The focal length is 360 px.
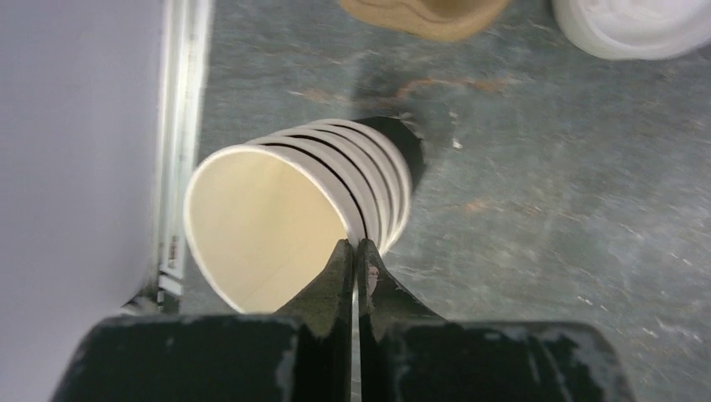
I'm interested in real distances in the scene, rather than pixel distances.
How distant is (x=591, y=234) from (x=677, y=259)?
6.6 centimetres

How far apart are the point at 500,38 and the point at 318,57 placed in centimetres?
14.0

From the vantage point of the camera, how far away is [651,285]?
298 millimetres

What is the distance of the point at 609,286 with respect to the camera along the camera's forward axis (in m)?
0.308

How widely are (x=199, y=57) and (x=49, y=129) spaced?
13.8 cm

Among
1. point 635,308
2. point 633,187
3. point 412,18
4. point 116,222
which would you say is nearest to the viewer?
point 412,18

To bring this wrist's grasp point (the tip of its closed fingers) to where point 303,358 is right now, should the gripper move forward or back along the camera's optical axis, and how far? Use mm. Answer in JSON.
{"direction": "back", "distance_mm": 112}

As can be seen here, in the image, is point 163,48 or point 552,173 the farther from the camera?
point 163,48

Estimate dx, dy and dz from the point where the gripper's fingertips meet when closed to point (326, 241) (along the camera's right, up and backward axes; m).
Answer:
(-0.018, -0.005, -0.065)

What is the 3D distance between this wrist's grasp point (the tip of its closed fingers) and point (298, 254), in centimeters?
6.4

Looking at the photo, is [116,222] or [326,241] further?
[116,222]

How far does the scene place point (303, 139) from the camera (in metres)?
0.165

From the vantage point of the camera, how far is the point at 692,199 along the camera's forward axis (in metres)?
0.265

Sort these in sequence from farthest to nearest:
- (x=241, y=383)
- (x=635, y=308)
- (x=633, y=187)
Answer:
(x=635, y=308)
(x=633, y=187)
(x=241, y=383)

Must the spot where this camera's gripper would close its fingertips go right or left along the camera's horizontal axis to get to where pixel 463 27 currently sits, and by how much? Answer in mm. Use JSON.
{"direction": "right", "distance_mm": 56}

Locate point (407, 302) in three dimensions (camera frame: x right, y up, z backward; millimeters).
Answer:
(11, -23, -84)

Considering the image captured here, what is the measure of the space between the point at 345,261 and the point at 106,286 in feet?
1.551

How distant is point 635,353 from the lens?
1.071 feet

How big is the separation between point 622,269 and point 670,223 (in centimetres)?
5.0

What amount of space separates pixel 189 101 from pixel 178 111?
47 millimetres

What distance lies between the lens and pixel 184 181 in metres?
0.408

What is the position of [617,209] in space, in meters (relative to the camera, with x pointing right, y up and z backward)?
(0.201, -0.006, -0.281)

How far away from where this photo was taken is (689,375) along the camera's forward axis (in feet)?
1.056

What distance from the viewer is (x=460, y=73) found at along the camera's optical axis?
27.2cm

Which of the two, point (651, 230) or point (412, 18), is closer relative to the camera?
point (412, 18)

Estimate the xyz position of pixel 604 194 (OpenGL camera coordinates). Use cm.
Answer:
(18.9, 0.6, -28.0)

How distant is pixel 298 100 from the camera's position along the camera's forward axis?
1.027ft
